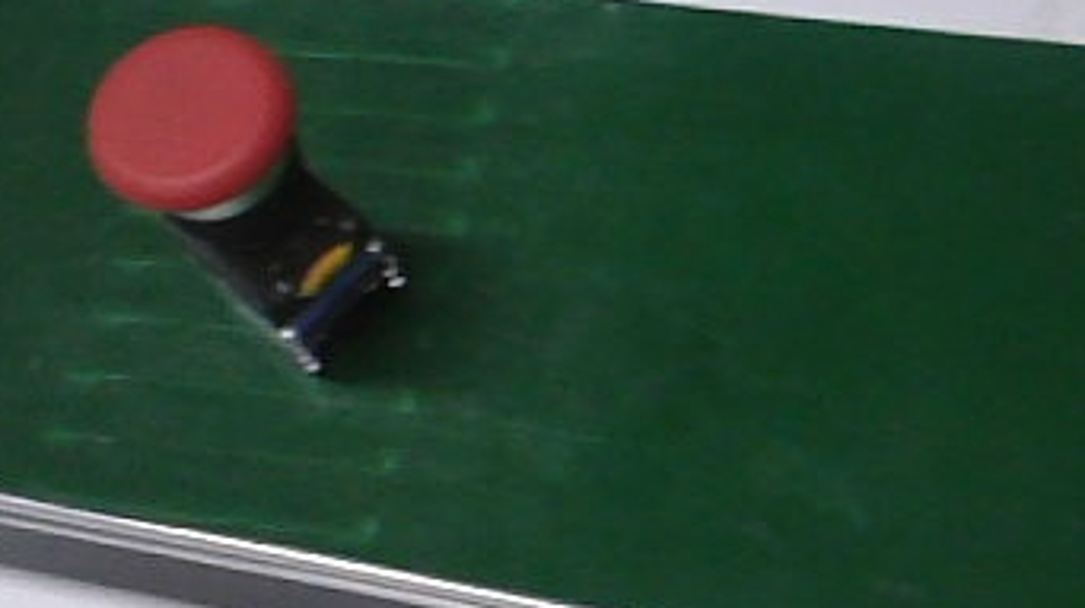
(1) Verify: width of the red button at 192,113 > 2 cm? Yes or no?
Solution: Yes
